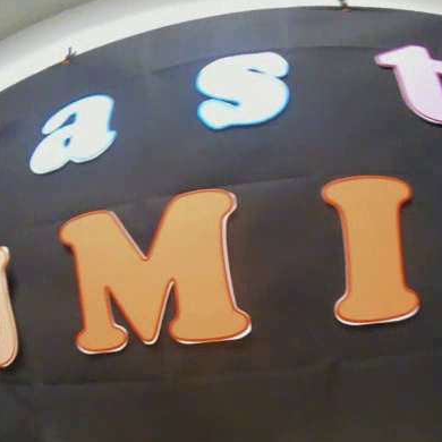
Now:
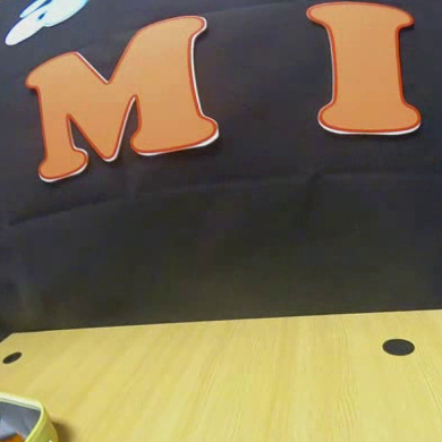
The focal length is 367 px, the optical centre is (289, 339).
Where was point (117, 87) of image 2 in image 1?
[155, 267]
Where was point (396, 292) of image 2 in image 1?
out of view
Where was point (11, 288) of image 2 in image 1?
[41, 441]
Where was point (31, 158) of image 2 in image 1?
[68, 324]
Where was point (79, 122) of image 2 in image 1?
[119, 298]
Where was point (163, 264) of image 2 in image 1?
[198, 437]
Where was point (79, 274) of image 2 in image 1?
[114, 439]
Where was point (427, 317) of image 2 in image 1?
out of view
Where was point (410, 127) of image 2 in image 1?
[411, 311]
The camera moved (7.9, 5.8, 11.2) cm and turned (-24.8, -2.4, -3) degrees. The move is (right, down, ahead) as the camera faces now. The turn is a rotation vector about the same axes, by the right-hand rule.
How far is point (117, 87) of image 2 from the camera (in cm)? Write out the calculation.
Match in image 1: (155, 267)
Lens distortion: too large to triangulate
Depth by eye ≈ 43.1 cm
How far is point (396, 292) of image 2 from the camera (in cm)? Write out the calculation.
Match in image 1: out of view, so can't triangulate
Depth by eye ≈ 70.8 cm
